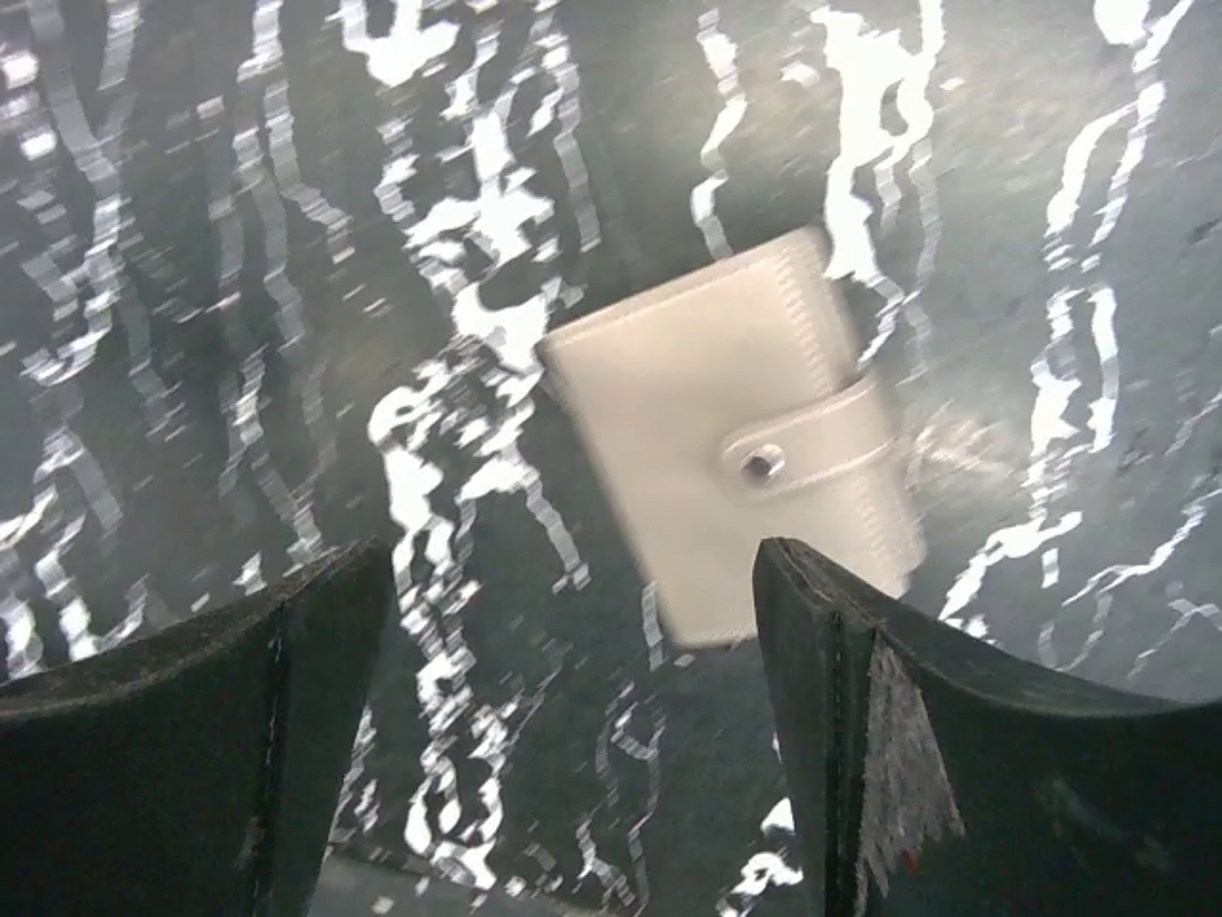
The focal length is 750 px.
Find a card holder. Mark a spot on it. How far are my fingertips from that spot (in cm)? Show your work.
Where the fingertips would meet: pixel (571, 550), depth ≈ 14.9 cm
Card holder: pixel (732, 425), depth ≈ 20.4 cm
Ahead = object depth − fingertip depth = 20.4 − 14.9 = 5.5 cm
Right of the fingertips ≈ 4.1 cm
Down from the fingertips ≈ -2.8 cm
Straight-line distance = √(ahead² + right² + down²) = √(5.5² + 4.1² + (-2.8)²) = 7.4 cm
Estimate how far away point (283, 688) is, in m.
0.098
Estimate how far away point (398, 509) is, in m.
0.264
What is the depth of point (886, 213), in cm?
19.6
